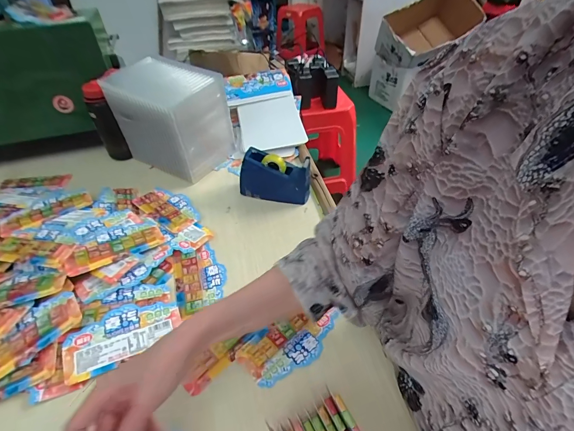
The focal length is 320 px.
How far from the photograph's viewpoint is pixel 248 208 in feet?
2.101

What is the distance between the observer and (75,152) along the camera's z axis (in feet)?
2.539

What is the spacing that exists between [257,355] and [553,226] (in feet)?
1.178

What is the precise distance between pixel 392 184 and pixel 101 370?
0.415 m

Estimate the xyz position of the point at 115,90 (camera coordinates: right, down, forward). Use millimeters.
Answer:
(-327, -239, 619)

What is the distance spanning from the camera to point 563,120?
16.0 centimetres

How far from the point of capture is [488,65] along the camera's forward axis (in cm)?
20.9

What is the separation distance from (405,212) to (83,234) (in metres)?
0.510

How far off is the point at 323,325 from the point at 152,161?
0.521 metres

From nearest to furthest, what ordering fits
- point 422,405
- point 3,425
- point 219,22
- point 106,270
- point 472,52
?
point 472,52 → point 422,405 → point 3,425 → point 106,270 → point 219,22

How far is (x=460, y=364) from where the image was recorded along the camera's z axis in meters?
0.235

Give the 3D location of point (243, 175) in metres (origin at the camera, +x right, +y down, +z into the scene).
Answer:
(-0.085, -0.079, 0.635)

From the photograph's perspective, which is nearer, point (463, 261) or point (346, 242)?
point (463, 261)

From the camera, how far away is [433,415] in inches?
11.99

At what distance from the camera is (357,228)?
336mm

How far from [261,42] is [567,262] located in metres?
2.017

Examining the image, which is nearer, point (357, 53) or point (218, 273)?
point (218, 273)

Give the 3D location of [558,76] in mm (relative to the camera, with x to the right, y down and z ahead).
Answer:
(149, -76, 179)

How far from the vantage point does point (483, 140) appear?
8.47 inches

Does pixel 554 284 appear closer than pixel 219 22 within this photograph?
Yes

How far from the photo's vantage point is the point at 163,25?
1729 millimetres

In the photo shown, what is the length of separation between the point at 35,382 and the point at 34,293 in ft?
0.383

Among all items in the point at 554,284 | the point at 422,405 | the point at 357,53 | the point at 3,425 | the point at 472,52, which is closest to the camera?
the point at 554,284
